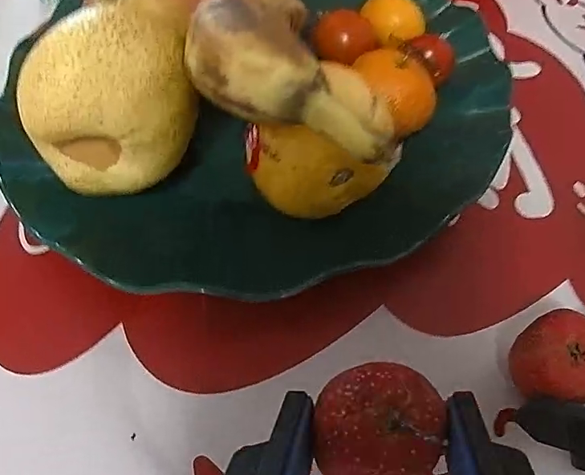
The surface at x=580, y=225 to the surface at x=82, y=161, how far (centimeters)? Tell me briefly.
Close to 20.7 cm.
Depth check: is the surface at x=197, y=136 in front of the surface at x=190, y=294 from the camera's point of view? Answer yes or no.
no
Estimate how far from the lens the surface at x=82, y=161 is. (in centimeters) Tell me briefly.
Its depth is about 16.1 cm.
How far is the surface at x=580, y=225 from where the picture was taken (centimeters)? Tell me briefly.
Looks like 19.6 cm.
